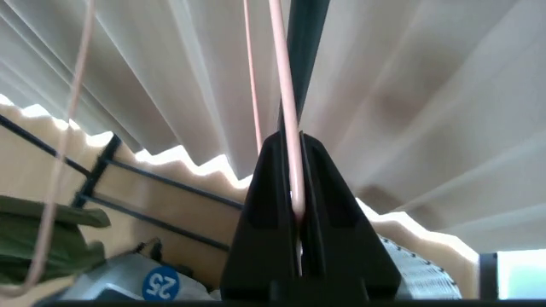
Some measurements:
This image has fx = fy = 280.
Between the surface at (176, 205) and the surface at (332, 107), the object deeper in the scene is the surface at (176, 205).
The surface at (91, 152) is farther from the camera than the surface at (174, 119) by 296 millimetres.
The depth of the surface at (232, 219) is 1020 millimetres.
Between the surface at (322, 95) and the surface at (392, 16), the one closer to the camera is the surface at (392, 16).
